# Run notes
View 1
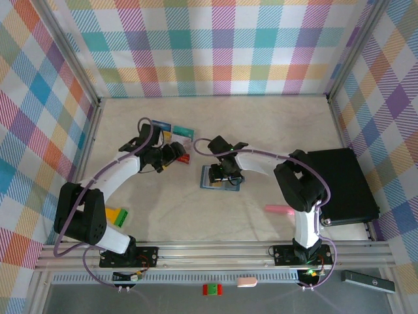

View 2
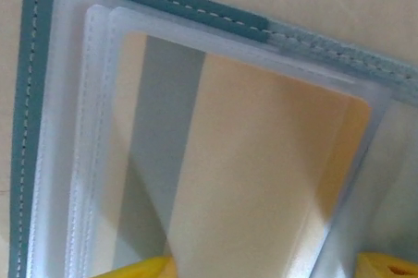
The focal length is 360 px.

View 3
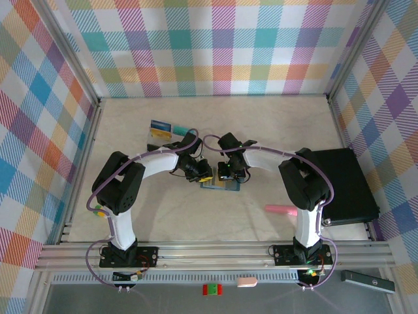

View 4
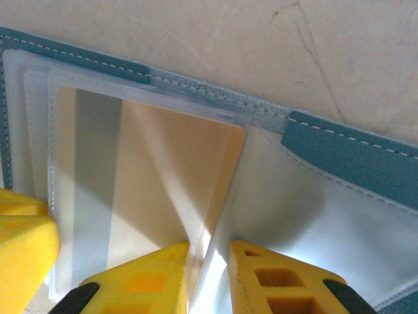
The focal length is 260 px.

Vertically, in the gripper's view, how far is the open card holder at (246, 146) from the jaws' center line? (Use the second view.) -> 3.0cm up
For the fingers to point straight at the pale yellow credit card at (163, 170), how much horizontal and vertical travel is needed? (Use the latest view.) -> 1.5cm left; 3.2cm up
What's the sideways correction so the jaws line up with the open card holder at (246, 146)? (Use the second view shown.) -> 0.5cm left
